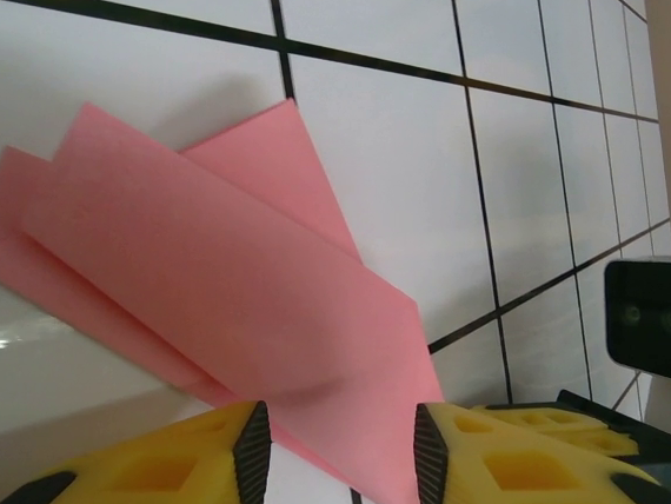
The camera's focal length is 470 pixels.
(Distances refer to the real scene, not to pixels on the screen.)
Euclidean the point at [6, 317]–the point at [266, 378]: 0.053 m
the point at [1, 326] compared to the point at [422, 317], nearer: the point at [1, 326]
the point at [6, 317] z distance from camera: 0.080 m
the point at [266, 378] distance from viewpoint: 0.108 m
